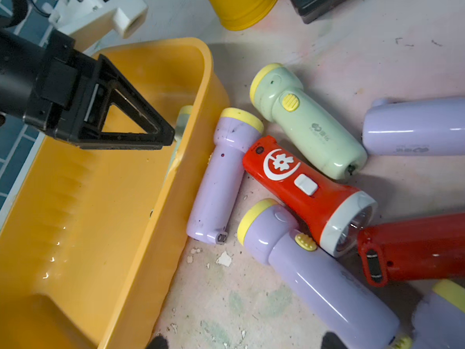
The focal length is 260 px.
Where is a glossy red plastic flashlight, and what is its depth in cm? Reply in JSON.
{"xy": [333, 207], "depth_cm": 18.2}
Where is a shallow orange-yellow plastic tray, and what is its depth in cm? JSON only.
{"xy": [75, 280], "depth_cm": 34.9}
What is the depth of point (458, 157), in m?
0.197
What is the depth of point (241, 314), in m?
0.236
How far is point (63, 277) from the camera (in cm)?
36.3
